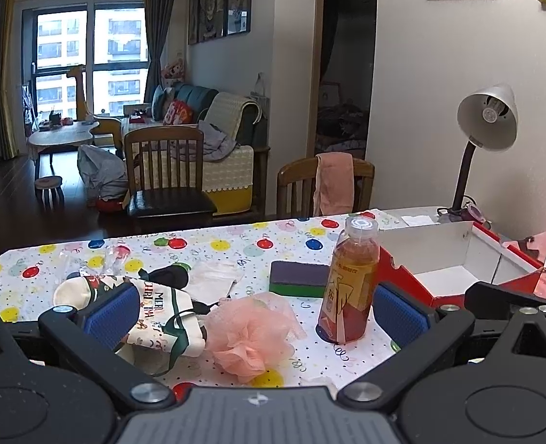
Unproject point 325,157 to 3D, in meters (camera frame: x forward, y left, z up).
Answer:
(1.411, -0.210, 0.254)

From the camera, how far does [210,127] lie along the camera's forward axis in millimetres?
2330

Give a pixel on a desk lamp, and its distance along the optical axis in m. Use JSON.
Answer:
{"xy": [483, 127], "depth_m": 0.680}

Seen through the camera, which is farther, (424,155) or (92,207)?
(92,207)

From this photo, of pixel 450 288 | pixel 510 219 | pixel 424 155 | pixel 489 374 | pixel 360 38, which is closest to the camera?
pixel 489 374

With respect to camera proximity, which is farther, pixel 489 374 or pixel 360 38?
pixel 360 38

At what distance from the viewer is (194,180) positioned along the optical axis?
2103 mm

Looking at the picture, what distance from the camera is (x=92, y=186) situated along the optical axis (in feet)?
8.283

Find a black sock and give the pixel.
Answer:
(169, 276)

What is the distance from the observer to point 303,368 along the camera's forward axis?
47.1 centimetres

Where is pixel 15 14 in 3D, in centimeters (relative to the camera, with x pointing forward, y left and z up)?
(337.2, 347.7, 275.3)

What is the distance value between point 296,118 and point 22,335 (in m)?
2.490

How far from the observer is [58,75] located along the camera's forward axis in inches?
161.85

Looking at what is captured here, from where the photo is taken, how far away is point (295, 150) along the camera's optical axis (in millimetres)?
2533

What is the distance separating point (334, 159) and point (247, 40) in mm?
1670

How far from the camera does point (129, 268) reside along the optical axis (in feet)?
2.202

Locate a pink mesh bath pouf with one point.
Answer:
(249, 337)

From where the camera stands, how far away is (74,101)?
4.299 meters

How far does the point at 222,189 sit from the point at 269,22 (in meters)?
1.170

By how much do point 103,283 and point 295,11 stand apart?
228.1 centimetres
